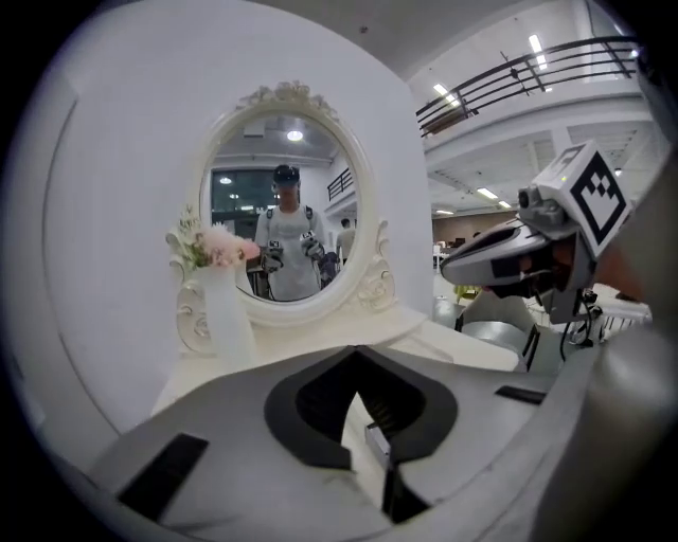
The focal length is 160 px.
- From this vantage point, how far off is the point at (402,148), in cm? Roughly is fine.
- Close to 57 centimetres.
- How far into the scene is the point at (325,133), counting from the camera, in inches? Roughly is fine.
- I'd estimate 17 inches.
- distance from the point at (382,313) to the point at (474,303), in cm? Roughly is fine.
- Estimated: 80 centimetres.
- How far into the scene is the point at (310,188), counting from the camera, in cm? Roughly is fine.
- The camera is 45 centimetres from the point at (310,188).
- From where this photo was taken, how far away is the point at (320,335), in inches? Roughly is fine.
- 17 inches, roughly.
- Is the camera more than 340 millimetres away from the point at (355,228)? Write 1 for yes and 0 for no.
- 1
